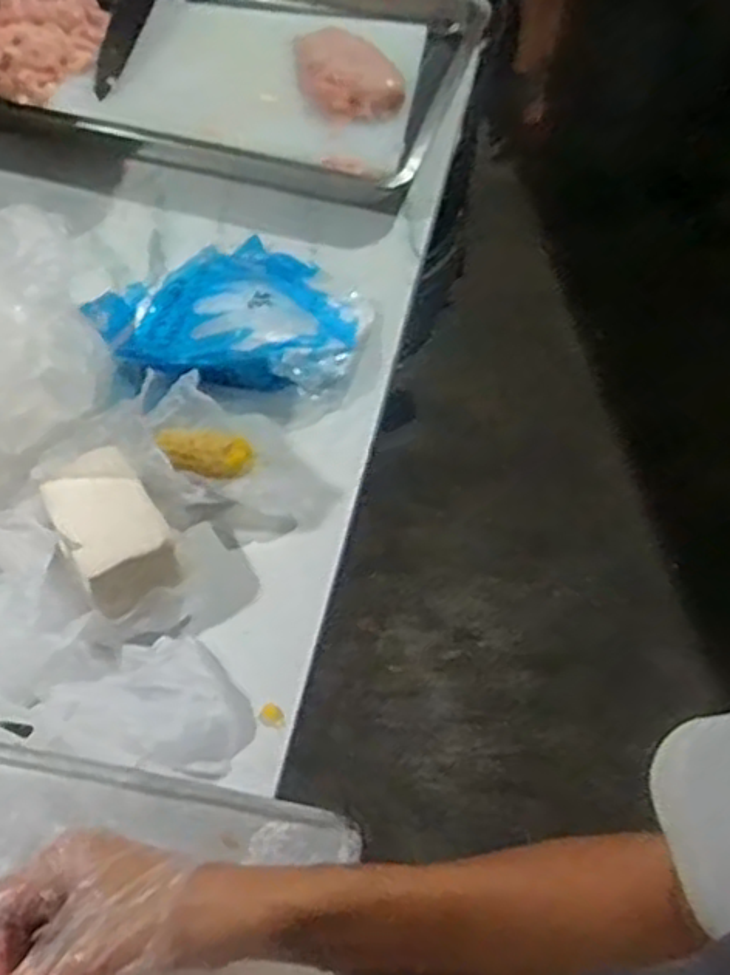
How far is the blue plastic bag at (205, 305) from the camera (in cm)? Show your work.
Edges: (81, 306), (360, 337)
Actual span ≈ 22.4 cm
Span in pixels = sqrt((360 - 81)^2 + (337 - 306)^2) = 281 px
Focal length ≈ 920 px
Distance = focal length * actual span / span in pixels = 920 * 22.4 / 281 = 73.3 cm
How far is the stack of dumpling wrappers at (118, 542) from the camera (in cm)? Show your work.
Edges: (71, 462), (147, 596)
Actual span ≈ 9.5 cm
Span in pixels = sqrt((147 - 71)^2 + (596 - 462)^2) = 154 px
Distance = focal length * actual span / span in pixels = 920 * 9.5 / 154 = 56.8 cm
